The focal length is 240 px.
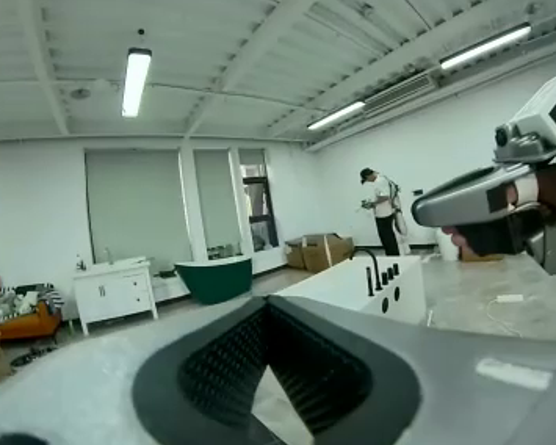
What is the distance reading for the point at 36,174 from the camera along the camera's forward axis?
8.152 feet

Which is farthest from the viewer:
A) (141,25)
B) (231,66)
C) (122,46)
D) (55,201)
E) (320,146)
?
(320,146)

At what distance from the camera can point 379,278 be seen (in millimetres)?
1681

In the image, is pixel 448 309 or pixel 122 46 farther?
pixel 448 309

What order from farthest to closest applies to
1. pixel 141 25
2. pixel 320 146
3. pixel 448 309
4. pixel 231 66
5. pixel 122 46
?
pixel 320 146, pixel 231 66, pixel 448 309, pixel 122 46, pixel 141 25

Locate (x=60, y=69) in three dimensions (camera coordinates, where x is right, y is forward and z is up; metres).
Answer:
(-2.200, 1.514, 1.470)

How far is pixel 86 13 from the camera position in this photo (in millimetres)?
1060

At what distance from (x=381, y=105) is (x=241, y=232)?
353.7 centimetres

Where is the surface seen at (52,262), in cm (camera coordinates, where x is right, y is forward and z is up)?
(-324.3, 264.0, -71.4)

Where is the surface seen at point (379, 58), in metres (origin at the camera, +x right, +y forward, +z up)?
(1.425, 2.624, 2.150)

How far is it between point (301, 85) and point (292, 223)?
3.017 metres

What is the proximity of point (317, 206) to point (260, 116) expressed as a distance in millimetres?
2707

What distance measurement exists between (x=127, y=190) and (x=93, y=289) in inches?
65.81

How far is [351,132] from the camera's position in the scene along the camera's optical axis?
4656 mm

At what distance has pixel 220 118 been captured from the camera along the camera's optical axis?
3780 mm

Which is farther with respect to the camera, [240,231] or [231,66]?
[240,231]

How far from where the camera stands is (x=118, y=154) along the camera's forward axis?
3338 millimetres

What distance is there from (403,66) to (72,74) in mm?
4354

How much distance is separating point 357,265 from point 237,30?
8.457 ft

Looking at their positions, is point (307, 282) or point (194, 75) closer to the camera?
point (307, 282)

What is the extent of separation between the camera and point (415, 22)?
1.894 meters

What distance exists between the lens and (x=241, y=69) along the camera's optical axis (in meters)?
2.171

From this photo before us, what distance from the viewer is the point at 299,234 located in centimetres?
546.8
